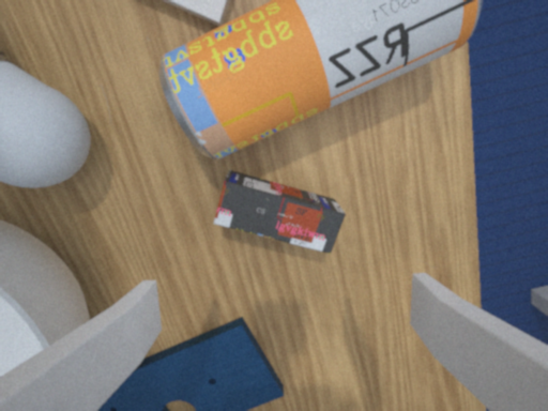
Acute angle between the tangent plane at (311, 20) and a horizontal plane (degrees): 20
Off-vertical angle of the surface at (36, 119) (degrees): 44
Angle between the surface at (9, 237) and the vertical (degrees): 16
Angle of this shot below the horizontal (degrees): 72
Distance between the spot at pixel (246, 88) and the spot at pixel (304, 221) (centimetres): 7.6
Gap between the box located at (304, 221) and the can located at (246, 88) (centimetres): 1.1
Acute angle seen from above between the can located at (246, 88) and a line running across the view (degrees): 24
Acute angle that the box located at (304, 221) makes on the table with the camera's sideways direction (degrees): 16
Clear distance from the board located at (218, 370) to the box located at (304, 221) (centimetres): 7.4
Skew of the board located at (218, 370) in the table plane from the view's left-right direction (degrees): 25
